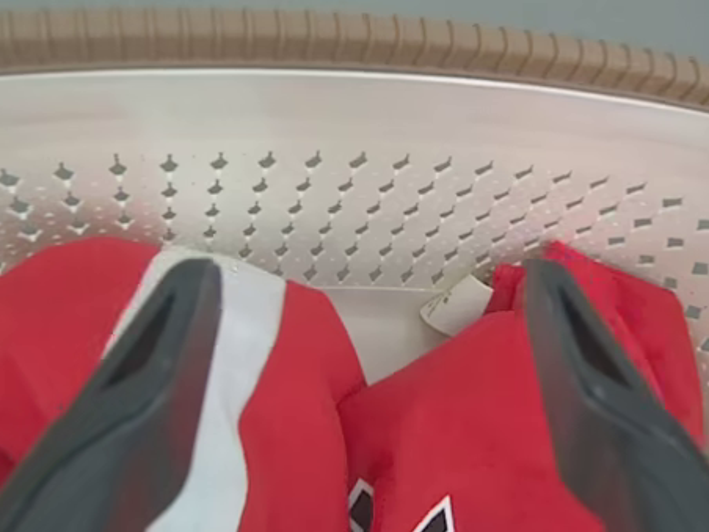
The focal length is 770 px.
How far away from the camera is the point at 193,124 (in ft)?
0.633

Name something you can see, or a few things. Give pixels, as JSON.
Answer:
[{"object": "little white tag", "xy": [457, 305]}]

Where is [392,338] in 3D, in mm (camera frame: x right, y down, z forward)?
(15, 27, 280)

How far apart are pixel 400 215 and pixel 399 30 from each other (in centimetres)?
8.4

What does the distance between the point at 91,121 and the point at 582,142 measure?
0.437 ft

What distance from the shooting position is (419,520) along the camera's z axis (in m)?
0.200

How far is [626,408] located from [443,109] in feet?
0.425

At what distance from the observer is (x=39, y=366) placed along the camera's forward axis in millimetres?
166

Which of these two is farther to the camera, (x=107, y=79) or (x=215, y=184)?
(x=215, y=184)

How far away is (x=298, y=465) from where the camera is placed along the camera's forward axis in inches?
7.15

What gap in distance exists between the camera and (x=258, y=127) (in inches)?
7.79

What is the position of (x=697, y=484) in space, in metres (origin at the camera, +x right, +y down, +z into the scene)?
(0.033, 0.021, 0.071)

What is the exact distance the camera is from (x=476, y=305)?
271mm

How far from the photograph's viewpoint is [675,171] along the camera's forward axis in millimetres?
215

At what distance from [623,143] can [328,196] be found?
88 mm

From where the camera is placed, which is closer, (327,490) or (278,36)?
(278,36)

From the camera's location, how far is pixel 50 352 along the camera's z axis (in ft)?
0.549

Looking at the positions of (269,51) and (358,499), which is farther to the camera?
(358,499)
